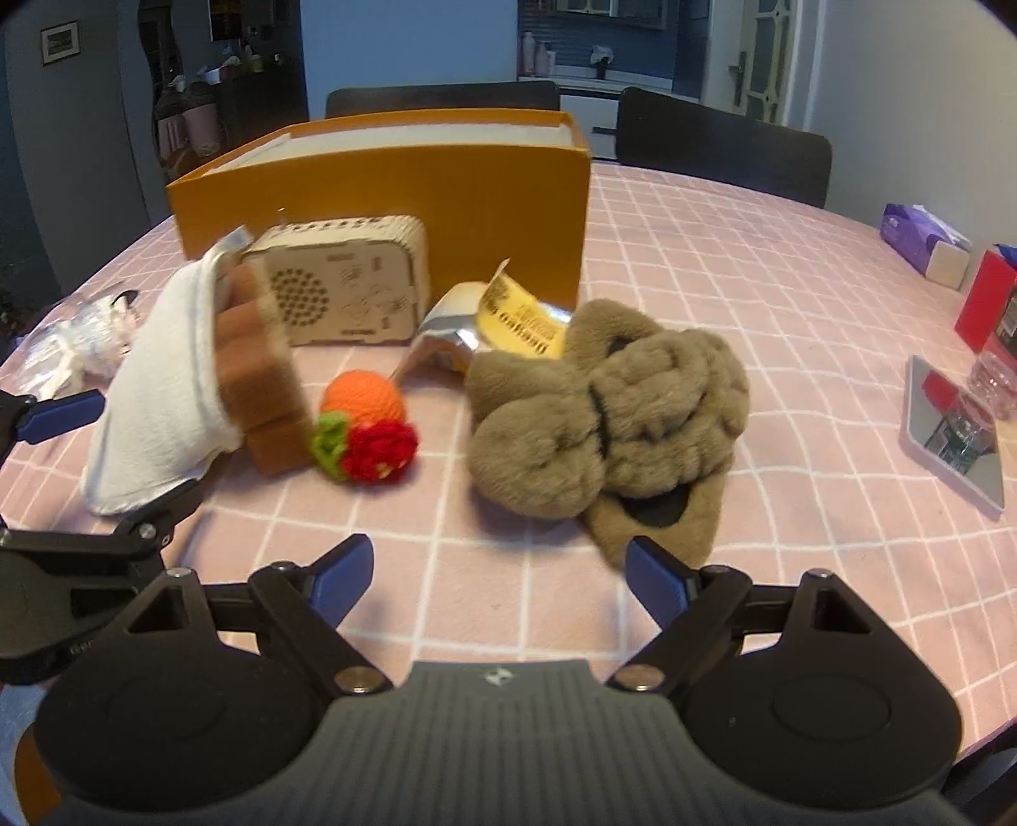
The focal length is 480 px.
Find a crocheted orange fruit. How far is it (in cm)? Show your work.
Position in the image: (361, 394)
Edge pixels: (321, 401), (400, 394)
Span in pixels = sqrt((400 - 321)^2 + (401 - 394)^2) = 79 px
Physical span ≈ 3.6 cm
Distance = focal length * physical span / span in pixels = 480 * 3.6 / 79 = 21.9 cm
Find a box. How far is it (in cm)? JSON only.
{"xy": [496, 185], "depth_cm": 25.0}
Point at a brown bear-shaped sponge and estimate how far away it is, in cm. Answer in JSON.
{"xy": [620, 434], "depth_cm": 17.8}
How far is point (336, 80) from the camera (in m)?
1.519
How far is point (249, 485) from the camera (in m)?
0.210
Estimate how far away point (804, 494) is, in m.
0.210
